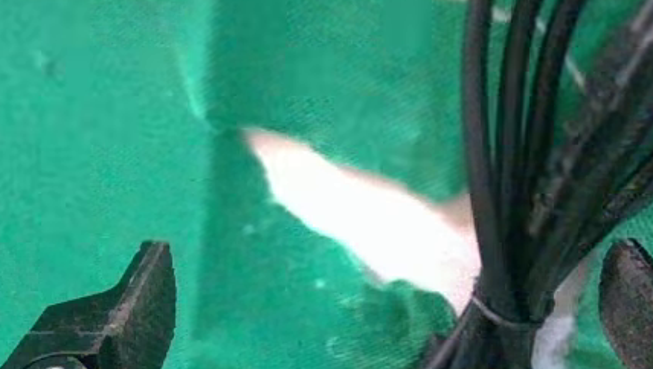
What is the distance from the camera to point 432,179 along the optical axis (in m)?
0.219

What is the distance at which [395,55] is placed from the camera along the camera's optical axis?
0.214m

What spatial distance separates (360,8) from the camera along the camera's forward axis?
8.43 inches

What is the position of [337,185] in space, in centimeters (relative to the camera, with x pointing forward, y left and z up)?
(22.9, -0.4, -0.1)

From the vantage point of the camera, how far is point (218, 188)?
0.239m

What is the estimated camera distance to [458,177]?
0.217 meters

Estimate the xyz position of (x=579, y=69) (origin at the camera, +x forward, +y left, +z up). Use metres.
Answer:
(0.195, -0.074, 0.034)

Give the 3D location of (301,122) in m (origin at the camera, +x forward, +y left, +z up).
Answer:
(0.228, 0.008, 0.021)

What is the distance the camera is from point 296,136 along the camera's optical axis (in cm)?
23.0

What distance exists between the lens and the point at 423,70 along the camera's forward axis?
0.213 metres

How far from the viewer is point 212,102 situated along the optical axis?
232mm

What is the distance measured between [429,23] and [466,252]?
0.075 m

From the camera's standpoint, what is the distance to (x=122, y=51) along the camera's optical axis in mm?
238
